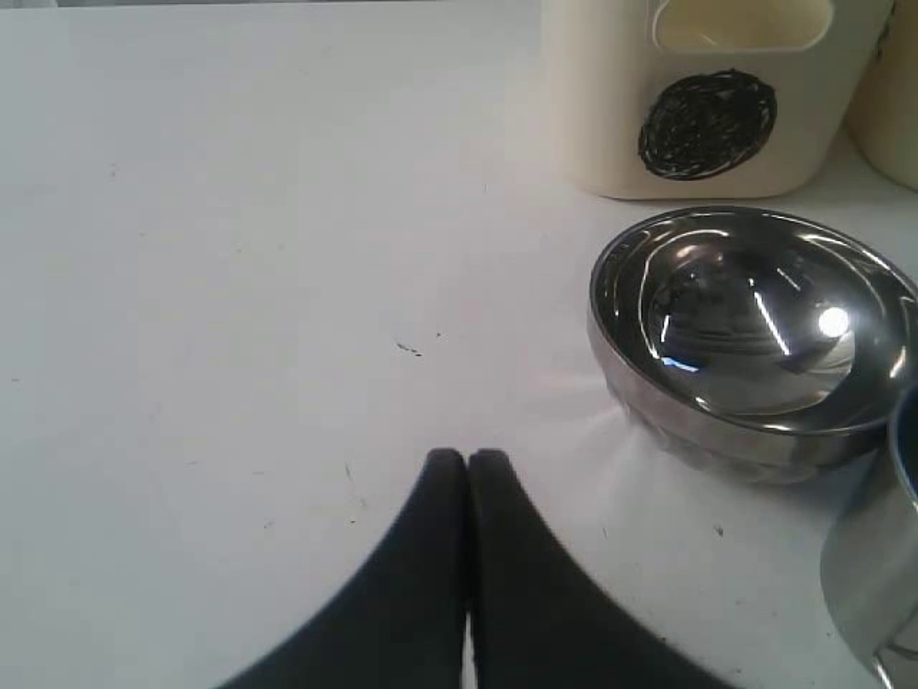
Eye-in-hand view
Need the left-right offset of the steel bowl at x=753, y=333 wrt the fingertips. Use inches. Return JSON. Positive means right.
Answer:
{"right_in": 4.3}
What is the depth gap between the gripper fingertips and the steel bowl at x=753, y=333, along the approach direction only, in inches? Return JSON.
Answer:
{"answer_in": 5.6}
